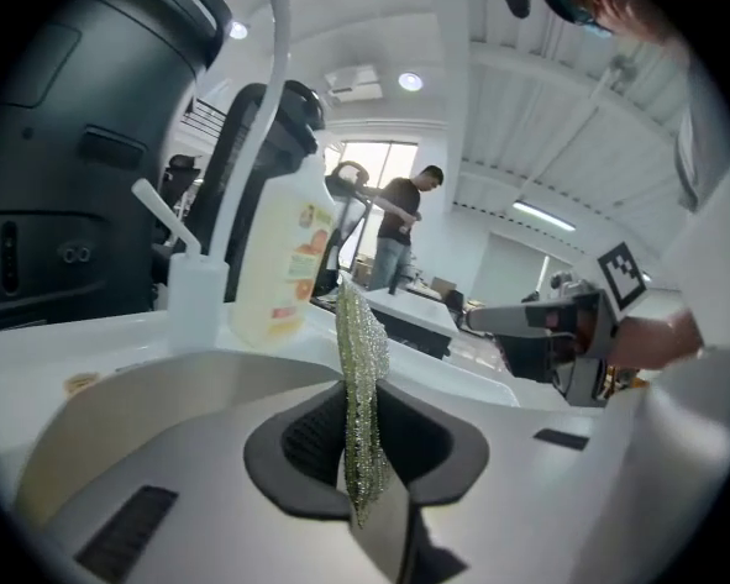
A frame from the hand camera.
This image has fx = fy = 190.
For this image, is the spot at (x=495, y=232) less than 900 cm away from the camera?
yes
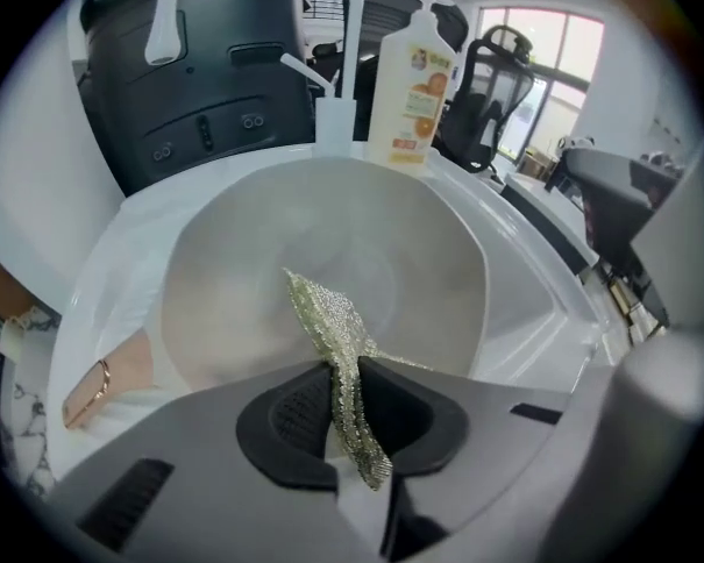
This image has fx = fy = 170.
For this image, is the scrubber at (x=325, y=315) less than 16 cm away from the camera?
yes
